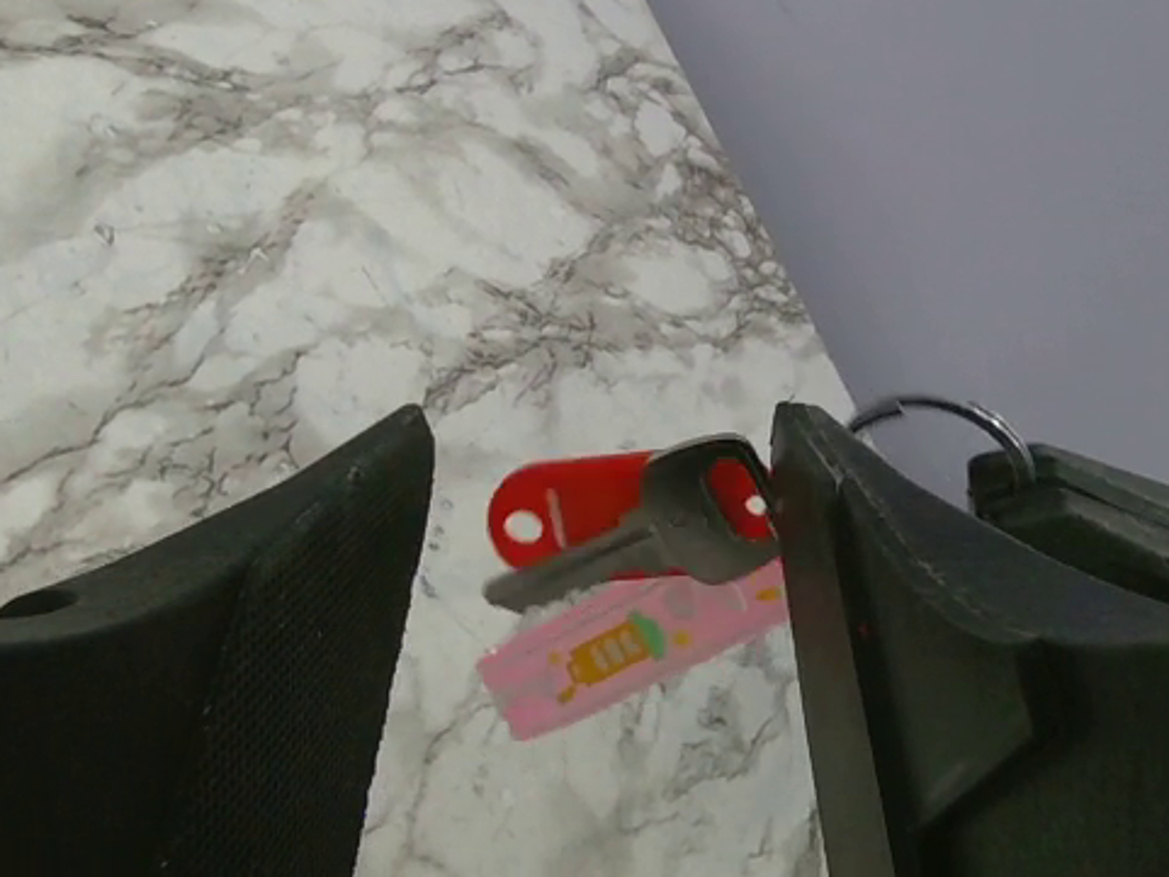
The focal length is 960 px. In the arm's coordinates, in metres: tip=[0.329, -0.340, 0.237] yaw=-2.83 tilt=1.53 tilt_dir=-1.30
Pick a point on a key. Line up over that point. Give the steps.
Key: at (679, 530)
Spot straight below the gripper: (83, 698)
Gap right in the image ≈ 0.021 m
Gap up in the image ≈ -0.010 m (as if seen from straight overhead; perspective puts the point's pixel above the landing spot)
Image right, in the arm's axes = (cos(yaw), sin(yaw)) = (cos(-2.83), sin(-2.83)) = (-0.952, -0.307)
Image up, in the arm's axes = (-sin(yaw), cos(yaw)) = (0.307, -0.952)
Move = gap right * image right + gap up * image up = 0.021 * (-0.952, -0.307) + (-0.010) * (0.307, -0.952) = (-0.023, 0.003) m
Goal = tip + move = (0.329, -0.340) + (-0.023, 0.003) = (0.306, -0.337) m
Distance to move = sqrt((-0.023)^2 + 0.003^2) = 0.023 m
Lined up before the move (within 0.02 m)? 0.023 >= 0.02, so no
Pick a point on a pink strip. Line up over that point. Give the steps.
Pink strip: at (635, 632)
Spot straight below the gripper: (83, 698)
Gap right in the image ≈ 0.038 m
Gap up in the image ≈ -0.016 m (as if seen from straight overhead; perspective puts the point's pixel above the landing spot)
Image right, in the arm's axes = (cos(yaw), sin(yaw)) = (cos(-2.83), sin(-2.83)) = (-0.952, -0.307)
Image up, in the arm's axes = (-sin(yaw), cos(yaw)) = (0.307, -0.952)
Move = gap right * image right + gap up * image up = 0.038 * (-0.952, -0.307) + (-0.016) * (0.307, -0.952) = (-0.041, 0.004) m
Goal = tip + move = (0.329, -0.340) + (-0.041, 0.004) = (0.288, -0.336) m
Distance to move = sqrt((-0.041)^2 + 0.004^2) = 0.041 m
Lined up before the move (within 0.02 m)? 0.041 >= 0.02, so no
